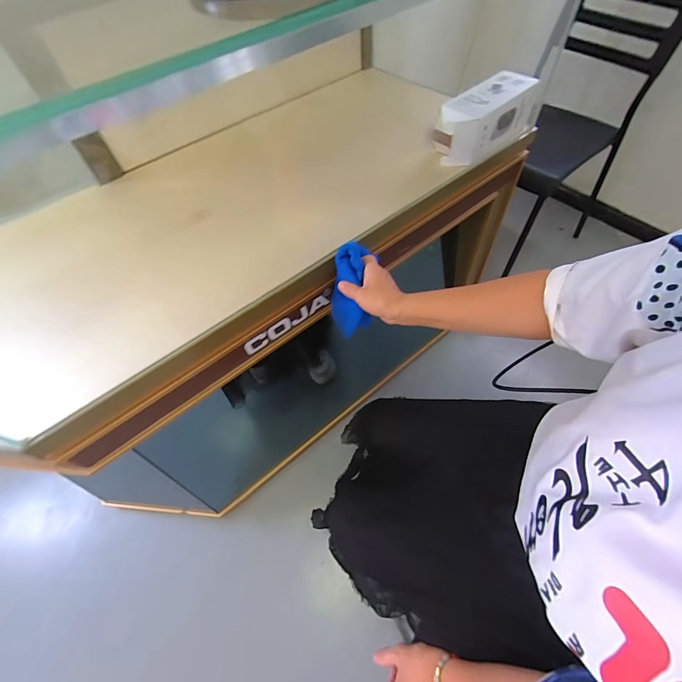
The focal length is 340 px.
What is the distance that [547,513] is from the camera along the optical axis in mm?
282

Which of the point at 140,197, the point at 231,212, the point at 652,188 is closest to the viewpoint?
the point at 140,197

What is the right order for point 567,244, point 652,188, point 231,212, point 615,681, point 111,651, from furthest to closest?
point 111,651 → point 567,244 → point 652,188 → point 231,212 → point 615,681

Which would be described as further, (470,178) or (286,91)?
(286,91)

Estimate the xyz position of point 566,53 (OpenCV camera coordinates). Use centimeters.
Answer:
(60.5, -77.1, 91.8)

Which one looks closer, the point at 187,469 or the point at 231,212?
the point at 231,212

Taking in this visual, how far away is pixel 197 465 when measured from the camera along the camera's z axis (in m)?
1.042

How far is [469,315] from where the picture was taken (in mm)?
450

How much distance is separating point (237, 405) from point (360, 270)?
76.7 centimetres

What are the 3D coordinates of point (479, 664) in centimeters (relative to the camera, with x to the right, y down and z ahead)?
(15.7, 36.6, 38.8)

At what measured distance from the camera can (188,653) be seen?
1.603 m

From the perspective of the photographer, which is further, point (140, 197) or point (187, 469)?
point (187, 469)

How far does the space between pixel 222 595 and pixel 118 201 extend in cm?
201.0

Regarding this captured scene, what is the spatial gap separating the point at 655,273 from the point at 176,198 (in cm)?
82.7

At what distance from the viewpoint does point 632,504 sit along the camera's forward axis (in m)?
0.229

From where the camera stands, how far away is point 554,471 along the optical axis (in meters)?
0.293

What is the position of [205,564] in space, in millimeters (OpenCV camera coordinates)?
(-762, 1256, 1923)

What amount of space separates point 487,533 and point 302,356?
846 mm

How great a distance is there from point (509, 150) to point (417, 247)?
0.249 metres

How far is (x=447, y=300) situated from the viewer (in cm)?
45.8

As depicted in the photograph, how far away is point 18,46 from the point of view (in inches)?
20.39

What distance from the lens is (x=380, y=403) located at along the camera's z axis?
2.332ft

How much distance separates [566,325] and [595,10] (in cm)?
104.1
